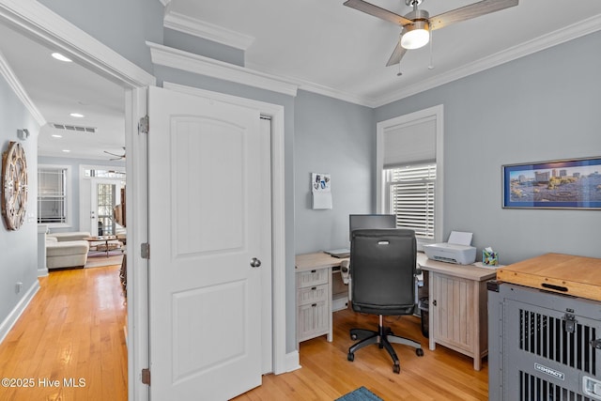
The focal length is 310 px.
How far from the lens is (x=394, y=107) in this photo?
13.0ft

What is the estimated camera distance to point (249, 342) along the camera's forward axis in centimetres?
224

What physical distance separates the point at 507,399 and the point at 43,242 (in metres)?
6.98

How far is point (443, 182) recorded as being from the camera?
3402 mm

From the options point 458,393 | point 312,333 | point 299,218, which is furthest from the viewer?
point 299,218

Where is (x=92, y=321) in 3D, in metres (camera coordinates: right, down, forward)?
(-2.39, 1.39, 3.55)

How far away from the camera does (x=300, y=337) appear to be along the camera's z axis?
288 cm

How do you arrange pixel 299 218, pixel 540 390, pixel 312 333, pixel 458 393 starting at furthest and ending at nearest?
pixel 299 218 > pixel 312 333 > pixel 458 393 > pixel 540 390

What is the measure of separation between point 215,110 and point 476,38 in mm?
2268

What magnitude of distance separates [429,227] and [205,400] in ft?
9.42

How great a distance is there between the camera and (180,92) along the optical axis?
1.96 m

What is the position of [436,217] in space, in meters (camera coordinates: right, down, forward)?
(1.53, 0.19, 3.48)

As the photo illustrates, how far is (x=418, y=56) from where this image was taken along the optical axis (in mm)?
2945

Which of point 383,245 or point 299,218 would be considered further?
point 299,218

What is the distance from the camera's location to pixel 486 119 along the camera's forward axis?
303 centimetres

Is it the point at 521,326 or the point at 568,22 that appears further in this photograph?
the point at 568,22

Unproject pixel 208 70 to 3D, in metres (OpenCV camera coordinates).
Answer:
(-0.63, -0.88, 2.10)

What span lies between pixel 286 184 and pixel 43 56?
2567 millimetres

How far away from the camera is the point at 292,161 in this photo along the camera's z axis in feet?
8.42

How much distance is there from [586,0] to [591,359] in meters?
2.30

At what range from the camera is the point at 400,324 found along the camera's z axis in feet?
11.4

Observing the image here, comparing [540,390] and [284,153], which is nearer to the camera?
[540,390]

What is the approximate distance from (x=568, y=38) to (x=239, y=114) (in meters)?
2.70
